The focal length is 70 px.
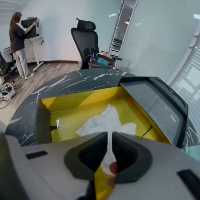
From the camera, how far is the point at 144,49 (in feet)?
1.790

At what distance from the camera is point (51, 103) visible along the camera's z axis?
13.6 cm

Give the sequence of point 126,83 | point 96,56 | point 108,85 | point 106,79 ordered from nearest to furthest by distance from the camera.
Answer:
1. point 126,83
2. point 108,85
3. point 106,79
4. point 96,56

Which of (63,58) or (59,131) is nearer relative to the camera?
(59,131)

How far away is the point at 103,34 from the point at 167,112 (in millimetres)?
2250

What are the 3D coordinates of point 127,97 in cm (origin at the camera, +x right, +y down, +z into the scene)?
(9.4, -0.7, 21.8)

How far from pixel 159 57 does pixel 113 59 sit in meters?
0.684

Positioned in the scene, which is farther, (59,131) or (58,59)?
(58,59)

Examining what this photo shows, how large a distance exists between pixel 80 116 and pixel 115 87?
0.118 metres

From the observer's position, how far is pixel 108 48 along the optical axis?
1.752m

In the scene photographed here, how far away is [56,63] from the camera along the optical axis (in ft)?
6.076

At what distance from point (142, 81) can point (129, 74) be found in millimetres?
189

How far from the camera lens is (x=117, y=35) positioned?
4.958 ft

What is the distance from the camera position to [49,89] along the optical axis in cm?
20.8

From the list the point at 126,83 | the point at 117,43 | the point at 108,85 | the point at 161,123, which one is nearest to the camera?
the point at 161,123

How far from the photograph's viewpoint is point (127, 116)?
17.2 cm

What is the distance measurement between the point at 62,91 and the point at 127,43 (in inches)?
47.23

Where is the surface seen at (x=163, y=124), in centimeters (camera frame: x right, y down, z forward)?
(13.8, 5.7, 10.8)

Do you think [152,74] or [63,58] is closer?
[152,74]

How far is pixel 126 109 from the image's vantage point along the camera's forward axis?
0.188m

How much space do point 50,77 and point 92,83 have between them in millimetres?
1611

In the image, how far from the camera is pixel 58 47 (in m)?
1.525

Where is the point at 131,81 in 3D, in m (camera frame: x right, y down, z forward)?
(0.099, -0.058, 0.196)
